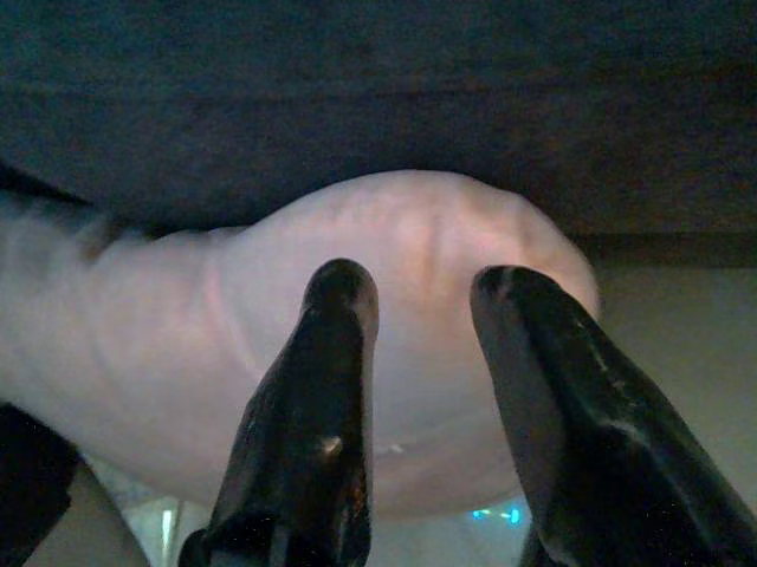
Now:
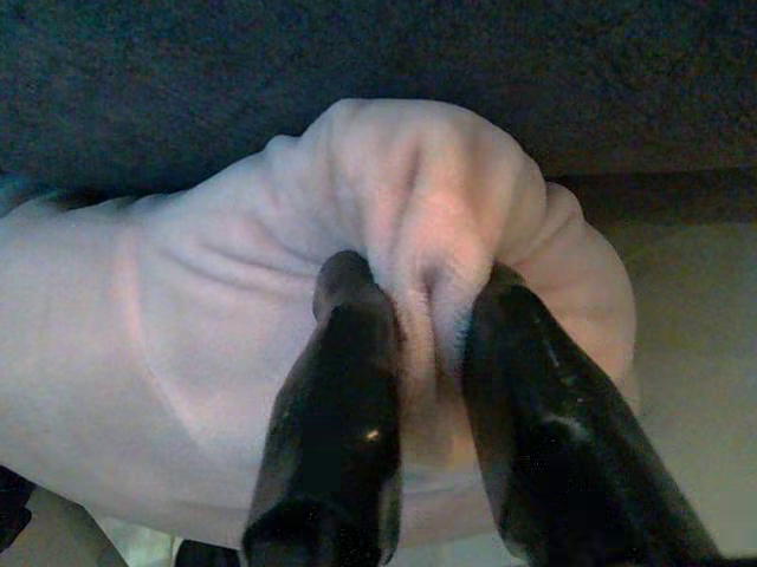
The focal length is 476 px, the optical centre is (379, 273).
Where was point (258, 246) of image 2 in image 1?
hidden
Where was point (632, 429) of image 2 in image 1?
on the gripper
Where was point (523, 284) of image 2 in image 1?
on the gripper
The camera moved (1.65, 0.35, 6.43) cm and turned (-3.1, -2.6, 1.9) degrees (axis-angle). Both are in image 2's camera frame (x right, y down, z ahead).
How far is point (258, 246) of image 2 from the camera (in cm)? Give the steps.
Match in image 1: hidden, so can't triangulate
Depth by eye ≈ 11.5 cm
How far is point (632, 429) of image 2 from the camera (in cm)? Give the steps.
Match in image 1: it moves with the camera, so can't triangulate
Depth by eye ≈ 5.9 cm
